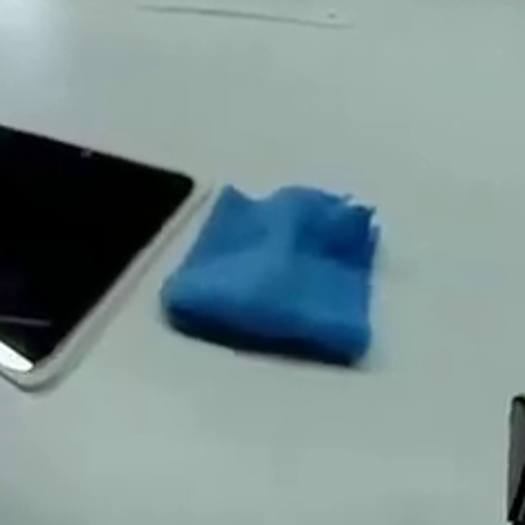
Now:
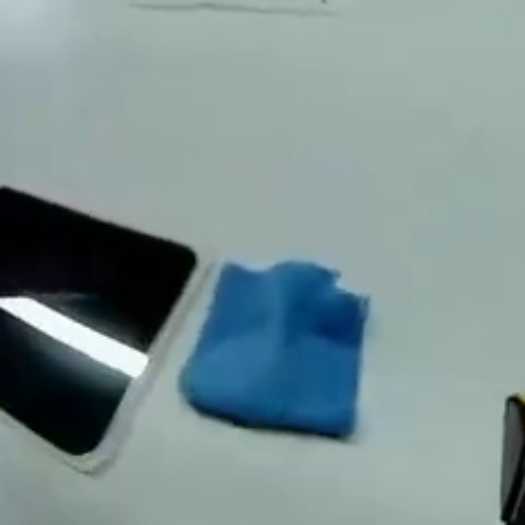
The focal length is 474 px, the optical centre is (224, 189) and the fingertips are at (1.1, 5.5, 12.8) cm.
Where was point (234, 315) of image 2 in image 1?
[231, 232]
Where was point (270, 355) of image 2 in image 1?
[271, 263]
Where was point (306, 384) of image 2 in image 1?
[312, 299]
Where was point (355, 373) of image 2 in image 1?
[367, 296]
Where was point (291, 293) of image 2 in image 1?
[296, 212]
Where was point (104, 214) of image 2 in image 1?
[98, 148]
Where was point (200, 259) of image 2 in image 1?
[197, 185]
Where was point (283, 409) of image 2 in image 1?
[288, 317]
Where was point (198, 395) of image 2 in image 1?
[185, 302]
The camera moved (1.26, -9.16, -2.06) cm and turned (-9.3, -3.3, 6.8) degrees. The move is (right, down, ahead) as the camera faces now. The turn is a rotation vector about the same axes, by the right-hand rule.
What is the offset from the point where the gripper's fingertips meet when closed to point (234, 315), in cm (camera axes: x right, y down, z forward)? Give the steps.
In image 1: (231, 232)
Lens distortion: small
Corrected for the turn = (231, 232) rotated by (9.3, 3.3, -6.8) degrees = (259, 152)
Disparity in y = 152 − 315 = -163 px
Pixels from centre = 152 − 189 = -37 px
Depth = (focal length × move down − pixels from centre × move ahead) / disparity = (474 × (-9.16) − (-37) × (-2.06)) / (-163) = (-4341.84 − 76.22) / (-163) = -4418.06 / (-163) = 27.1 cm
Right of the camera ≈ 0.6 cm
Down from the camera ≈ 7.4 cm
From the fingertips = (right, down, depth) − fingertips = (0.6, 7.4, 27.1) − (1.1, 5.5, 12.8) = (-0.5, 1.9, 14.3) cm
If I closed now, would that point be between the fingertips? no
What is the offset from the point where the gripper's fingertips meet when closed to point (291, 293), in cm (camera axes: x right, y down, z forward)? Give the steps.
In image 1: (296, 212)
Lens distortion: small
Corrected for the turn = (296, 212) rotated by (9.3, 3.3, -6.8) degrees = (322, 124)
Disparity in y = 124 − 293 = -169 px
Pixels from centre = 124 − 189 = -65 px
Depth = (focal length × move down − pixels from centre × move ahead) / disparity = (474 × (-9.16) − (-65) × (-2.06)) / (-169) = (-4341.84 − 133.9) / (-169) = -4475.74 / (-169) = 26.5 cm
Right of the camera ≈ 3.8 cm
Down from the camera ≈ 6.0 cm
From the fingertips = (right, down, depth) − fingertips = (3.8, 6.0, 26.5) − (1.1, 5.5, 12.8) = (2.7, 0.5, 13.7) cm
If I closed now, would that point be between the fingertips? no
